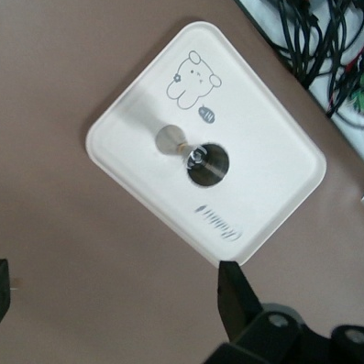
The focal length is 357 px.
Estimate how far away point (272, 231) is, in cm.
53.4
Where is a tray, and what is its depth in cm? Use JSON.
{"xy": [280, 189], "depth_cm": 52.1}
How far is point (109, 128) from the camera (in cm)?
44.0
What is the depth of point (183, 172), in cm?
47.8
